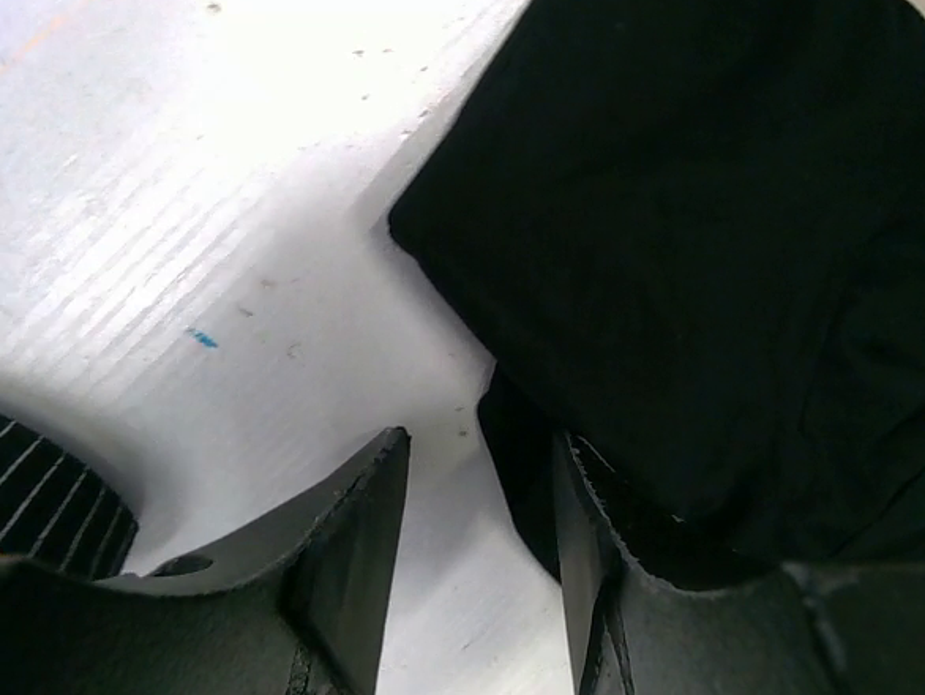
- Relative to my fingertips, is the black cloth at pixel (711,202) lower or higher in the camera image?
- higher
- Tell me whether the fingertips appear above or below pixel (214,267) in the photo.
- below
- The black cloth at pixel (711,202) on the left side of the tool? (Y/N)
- N
